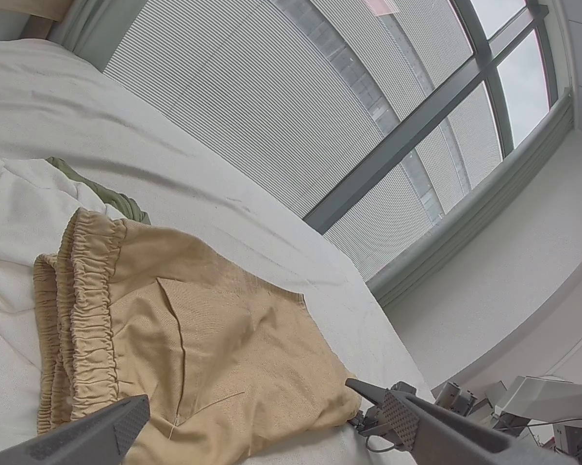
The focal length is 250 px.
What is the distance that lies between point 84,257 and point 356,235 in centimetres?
161.4

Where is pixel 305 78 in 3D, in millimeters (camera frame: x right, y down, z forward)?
(82, -733, 1119)

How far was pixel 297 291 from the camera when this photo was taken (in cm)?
56.4

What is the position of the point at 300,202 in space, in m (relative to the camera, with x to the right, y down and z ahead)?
(0.056, -0.178, 1.498)

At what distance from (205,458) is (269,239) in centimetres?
56.9

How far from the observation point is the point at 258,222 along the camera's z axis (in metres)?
0.721

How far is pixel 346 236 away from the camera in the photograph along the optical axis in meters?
1.612

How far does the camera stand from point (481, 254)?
5.781 ft

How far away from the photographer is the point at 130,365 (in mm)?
119

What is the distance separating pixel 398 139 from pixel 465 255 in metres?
1.145

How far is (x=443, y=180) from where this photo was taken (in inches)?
62.94

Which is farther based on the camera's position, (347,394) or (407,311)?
(407,311)

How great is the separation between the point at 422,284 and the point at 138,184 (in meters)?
2.127

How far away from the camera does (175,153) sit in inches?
24.80

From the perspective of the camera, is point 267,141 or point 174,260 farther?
point 267,141

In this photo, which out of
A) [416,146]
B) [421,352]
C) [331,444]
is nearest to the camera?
[331,444]

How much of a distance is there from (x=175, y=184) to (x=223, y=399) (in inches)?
16.52

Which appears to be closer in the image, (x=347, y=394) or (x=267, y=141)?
(x=347, y=394)

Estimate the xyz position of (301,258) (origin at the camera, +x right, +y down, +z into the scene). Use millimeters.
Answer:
(32, 80, 776)

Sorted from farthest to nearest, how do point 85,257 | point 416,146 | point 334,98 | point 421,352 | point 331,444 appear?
1. point 421,352
2. point 416,146
3. point 334,98
4. point 331,444
5. point 85,257

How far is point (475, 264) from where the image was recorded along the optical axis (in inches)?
69.07

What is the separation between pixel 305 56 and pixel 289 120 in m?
0.311

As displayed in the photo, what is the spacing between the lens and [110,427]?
0.049 m
